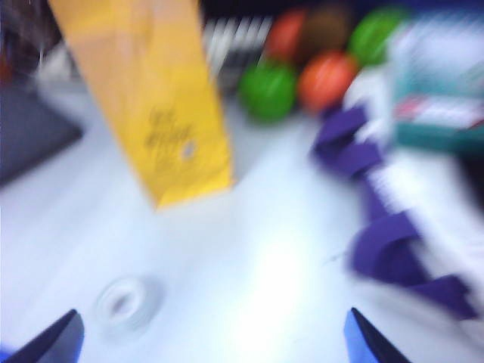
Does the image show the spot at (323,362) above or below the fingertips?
The spot at (323,362) appears below the fingertips in the image.

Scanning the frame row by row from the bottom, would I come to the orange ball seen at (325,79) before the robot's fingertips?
No.

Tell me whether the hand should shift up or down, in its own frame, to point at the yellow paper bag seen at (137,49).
In the end effector's frame, pointing straight at the yellow paper bag seen at (137,49) requires the gripper to move up.

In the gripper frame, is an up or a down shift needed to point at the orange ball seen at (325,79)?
To aim directly at the orange ball seen at (325,79), the end effector must shift, in its own frame, down.

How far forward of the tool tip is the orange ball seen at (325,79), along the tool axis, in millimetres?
The orange ball seen at (325,79) is 373 millimetres ahead.

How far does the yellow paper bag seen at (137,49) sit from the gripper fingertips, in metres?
approx 0.230 metres

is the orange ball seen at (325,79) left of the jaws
no

